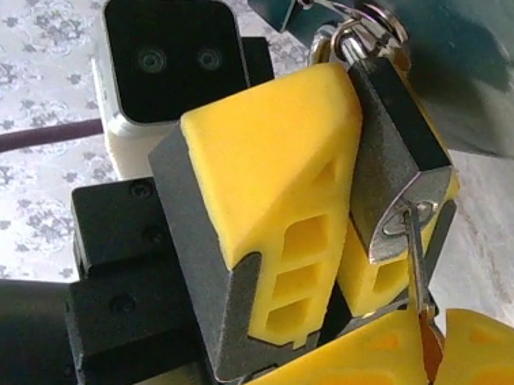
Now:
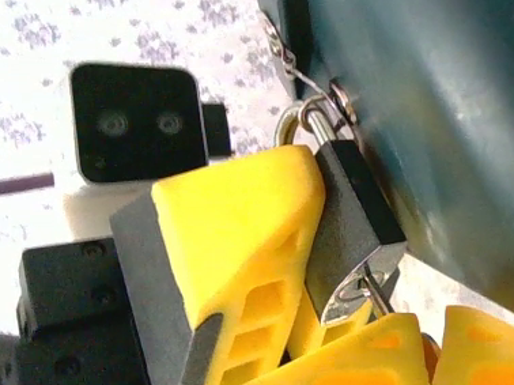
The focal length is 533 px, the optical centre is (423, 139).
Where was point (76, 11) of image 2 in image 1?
out of view
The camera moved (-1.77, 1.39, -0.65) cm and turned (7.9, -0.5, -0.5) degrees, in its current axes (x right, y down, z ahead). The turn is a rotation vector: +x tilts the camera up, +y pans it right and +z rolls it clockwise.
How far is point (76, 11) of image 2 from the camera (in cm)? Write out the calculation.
Same point in image 1: out of view, so can't triangulate
Estimated depth ~ 62.5 cm
